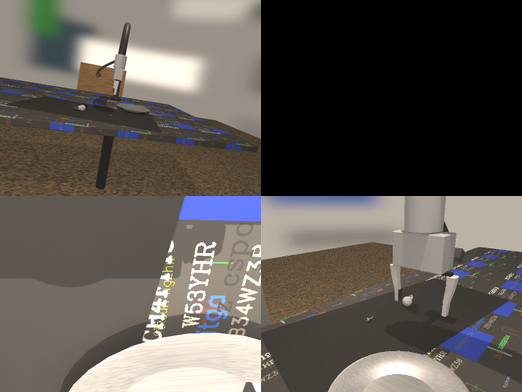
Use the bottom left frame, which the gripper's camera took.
Judging by eye, point (258, 270) is 197 mm from the camera.
The estimated distance from point (125, 320) to point (258, 270) is 92 mm.
The range from the camera to point (144, 254) is 187 mm.
Along the camera's viewing axis, point (87, 337) is 222 mm out.
From the viewpoint of this photo, point (205, 310) is 213 mm away.
Seen from the camera, point (43, 330) lies at a depth of 216 mm.
The camera sees point (125, 320) at a depth of 214 mm.
Point (115, 309) is at a depth of 209 mm.
